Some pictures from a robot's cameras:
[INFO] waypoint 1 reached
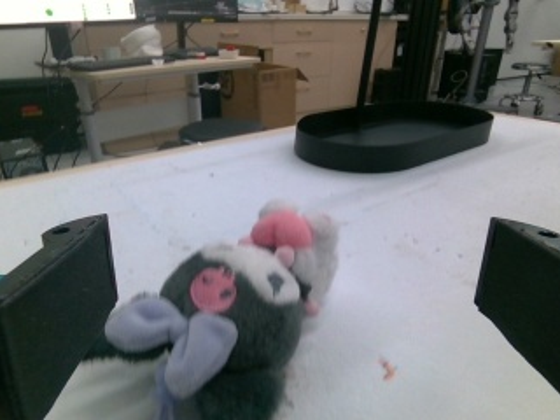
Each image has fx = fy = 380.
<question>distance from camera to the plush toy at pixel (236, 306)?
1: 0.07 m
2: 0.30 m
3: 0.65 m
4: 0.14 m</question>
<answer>4</answer>
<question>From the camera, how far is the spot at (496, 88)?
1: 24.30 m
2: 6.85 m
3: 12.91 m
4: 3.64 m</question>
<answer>4</answer>
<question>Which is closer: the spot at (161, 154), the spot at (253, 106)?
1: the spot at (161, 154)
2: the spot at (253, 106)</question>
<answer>1</answer>
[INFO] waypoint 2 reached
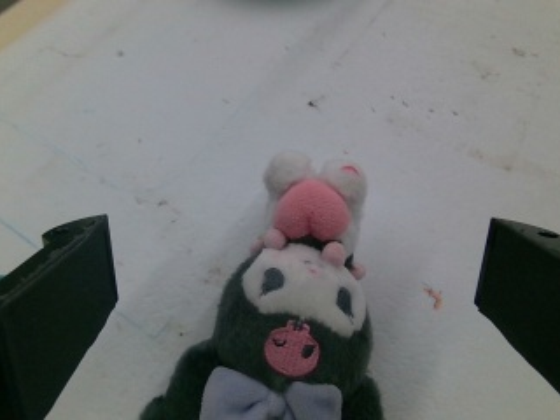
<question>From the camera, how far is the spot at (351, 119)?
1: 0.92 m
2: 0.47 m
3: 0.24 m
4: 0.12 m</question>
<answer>3</answer>
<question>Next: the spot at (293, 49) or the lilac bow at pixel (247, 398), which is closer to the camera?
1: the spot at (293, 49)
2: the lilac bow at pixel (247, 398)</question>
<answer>2</answer>
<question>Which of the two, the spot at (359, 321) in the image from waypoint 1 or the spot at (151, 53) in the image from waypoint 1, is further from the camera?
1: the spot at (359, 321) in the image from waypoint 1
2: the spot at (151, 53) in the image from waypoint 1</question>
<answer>2</answer>
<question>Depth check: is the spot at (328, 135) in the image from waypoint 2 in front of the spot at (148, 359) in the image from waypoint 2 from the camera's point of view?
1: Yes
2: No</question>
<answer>2</answer>
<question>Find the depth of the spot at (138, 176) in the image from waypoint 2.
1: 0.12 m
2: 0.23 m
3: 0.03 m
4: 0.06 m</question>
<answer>2</answer>
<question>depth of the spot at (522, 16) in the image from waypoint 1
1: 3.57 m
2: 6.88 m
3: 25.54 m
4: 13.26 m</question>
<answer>1</answer>
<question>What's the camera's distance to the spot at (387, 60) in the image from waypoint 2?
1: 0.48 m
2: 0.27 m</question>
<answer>2</answer>
